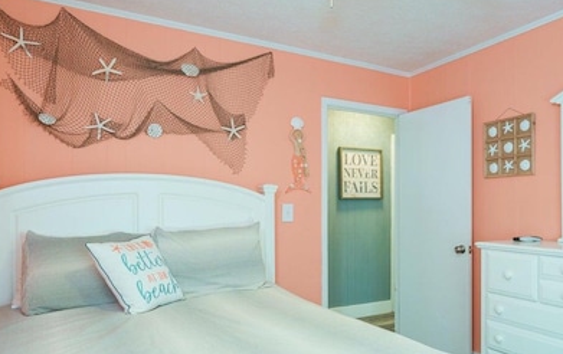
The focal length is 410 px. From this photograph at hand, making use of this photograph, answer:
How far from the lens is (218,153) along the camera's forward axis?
280cm

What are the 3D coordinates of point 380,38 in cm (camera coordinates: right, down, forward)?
(70, -95, 285)

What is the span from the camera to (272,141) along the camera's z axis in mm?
2983

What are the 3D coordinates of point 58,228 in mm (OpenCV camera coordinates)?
(-1143, 277, 2301)

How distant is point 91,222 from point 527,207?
2.60m

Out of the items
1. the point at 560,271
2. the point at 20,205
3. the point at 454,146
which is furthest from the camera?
the point at 454,146

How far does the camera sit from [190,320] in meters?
1.66

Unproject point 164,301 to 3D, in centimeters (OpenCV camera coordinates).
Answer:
(-51, 56, 188)

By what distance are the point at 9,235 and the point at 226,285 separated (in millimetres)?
1094

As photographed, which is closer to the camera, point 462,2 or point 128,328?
point 128,328

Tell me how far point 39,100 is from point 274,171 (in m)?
1.40

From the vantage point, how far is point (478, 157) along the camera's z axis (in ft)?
9.35

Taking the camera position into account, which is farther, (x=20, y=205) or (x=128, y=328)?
(x=20, y=205)

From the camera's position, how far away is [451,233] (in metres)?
2.87

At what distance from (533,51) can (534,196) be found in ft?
3.04

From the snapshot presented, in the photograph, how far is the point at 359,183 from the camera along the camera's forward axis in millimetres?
4241

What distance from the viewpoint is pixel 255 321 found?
1.61 meters

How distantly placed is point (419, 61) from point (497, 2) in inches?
38.8

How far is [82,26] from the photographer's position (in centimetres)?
254

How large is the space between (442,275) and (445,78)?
1543mm

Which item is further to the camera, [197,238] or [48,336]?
[197,238]

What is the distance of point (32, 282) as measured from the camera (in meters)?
1.89

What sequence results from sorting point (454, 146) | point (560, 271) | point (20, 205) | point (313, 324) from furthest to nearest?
point (454, 146)
point (20, 205)
point (560, 271)
point (313, 324)
